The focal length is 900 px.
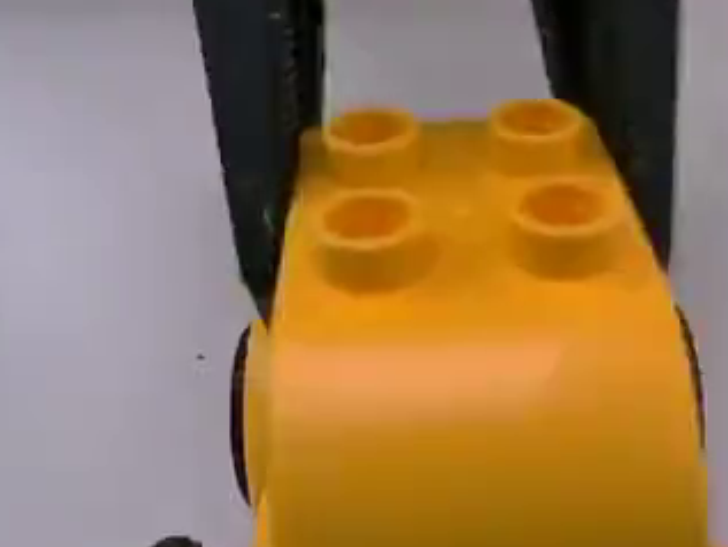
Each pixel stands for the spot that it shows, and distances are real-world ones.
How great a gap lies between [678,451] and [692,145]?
0.148m

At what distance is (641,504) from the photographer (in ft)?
0.228

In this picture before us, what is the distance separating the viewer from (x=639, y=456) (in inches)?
2.74

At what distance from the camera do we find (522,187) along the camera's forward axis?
0.092 m

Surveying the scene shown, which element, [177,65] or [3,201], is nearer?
[3,201]

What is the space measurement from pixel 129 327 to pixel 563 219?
0.109 metres

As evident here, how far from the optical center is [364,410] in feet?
0.238

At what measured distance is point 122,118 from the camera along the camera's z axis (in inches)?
9.45

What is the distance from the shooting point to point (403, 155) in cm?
9.5

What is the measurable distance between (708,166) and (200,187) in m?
0.114

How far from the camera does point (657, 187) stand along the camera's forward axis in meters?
0.089

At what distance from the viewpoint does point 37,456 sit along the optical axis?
151 mm

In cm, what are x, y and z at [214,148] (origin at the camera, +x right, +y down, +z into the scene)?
(-3.5, -3.0, 22.2)

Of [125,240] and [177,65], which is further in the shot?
[177,65]

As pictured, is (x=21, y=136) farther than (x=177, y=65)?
No

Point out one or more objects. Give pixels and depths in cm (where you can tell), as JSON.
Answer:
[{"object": "wheel", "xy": [239, 414]}, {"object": "curved yellow block", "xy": [485, 430], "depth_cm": 7.1}]

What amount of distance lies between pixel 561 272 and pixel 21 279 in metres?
0.140

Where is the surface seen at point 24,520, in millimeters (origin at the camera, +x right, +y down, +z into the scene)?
(-50, 36, 141)
